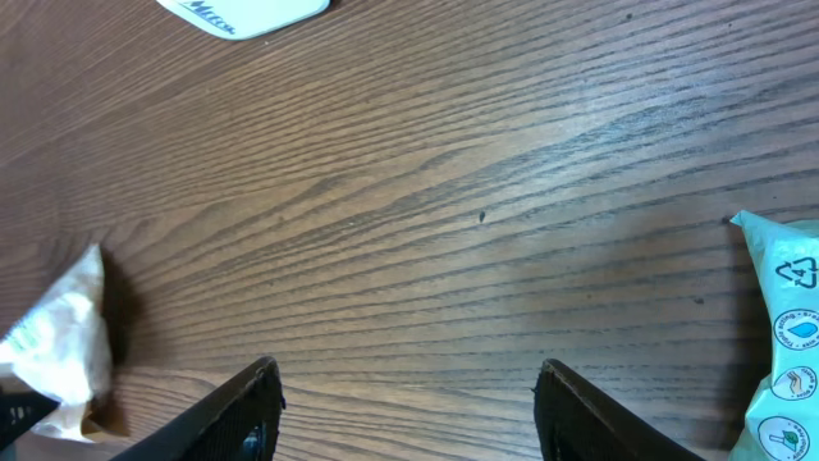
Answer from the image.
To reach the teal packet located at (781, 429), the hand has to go right.
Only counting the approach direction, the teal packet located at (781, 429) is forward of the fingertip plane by 1.8 centimetres.
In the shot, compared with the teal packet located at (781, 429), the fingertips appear higher.
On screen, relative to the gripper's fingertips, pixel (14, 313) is higher.
